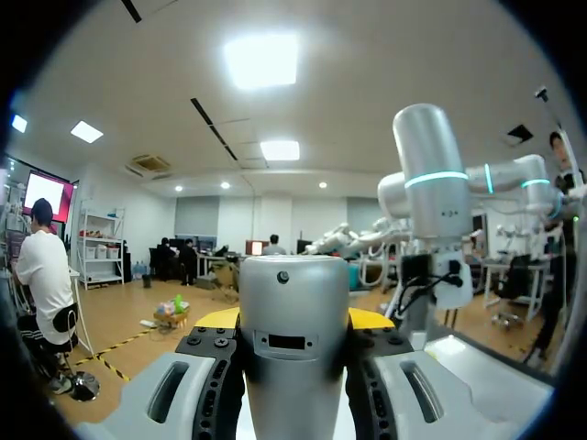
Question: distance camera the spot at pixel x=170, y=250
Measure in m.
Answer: 4.291 metres

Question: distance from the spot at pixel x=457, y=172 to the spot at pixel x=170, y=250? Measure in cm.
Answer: 549.1 centimetres

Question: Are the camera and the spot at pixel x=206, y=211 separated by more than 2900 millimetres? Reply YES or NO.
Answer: YES

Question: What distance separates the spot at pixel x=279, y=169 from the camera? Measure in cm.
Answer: 377.3 centimetres

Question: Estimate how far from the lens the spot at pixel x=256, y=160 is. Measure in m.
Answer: 3.436 metres

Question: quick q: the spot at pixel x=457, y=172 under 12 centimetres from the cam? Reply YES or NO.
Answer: NO

